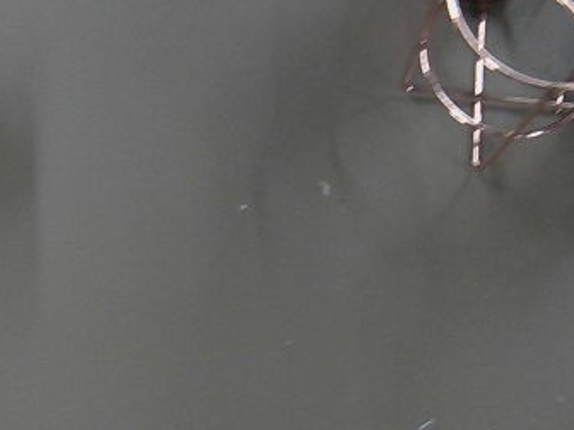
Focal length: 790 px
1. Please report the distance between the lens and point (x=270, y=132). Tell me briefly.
Estimated at 17.4 in.
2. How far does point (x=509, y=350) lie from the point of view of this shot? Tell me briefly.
Depth: 16.5 in.
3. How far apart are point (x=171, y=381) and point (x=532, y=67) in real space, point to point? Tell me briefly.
Approximately 10.5 in.
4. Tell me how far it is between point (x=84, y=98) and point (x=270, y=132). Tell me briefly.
Roughly 4.1 in in a straight line.
